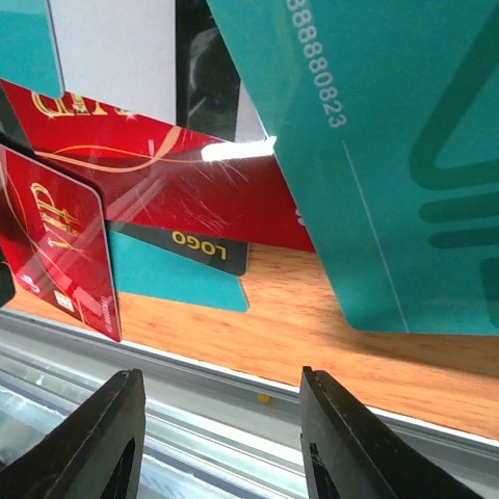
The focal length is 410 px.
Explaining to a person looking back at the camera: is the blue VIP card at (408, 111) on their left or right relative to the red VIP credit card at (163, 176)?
left

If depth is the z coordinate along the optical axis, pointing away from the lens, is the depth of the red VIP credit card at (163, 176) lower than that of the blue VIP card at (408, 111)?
no

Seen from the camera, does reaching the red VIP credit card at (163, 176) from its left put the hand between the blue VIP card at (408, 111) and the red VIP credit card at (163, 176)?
no

